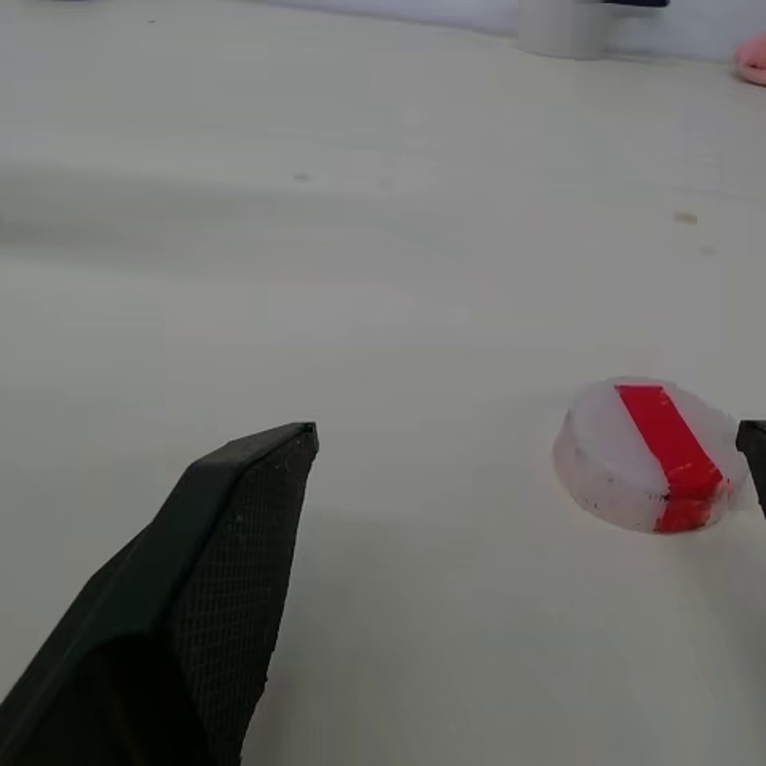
Input: The red-and-white cap width?
Output: Approx. 4.0 centimeters.
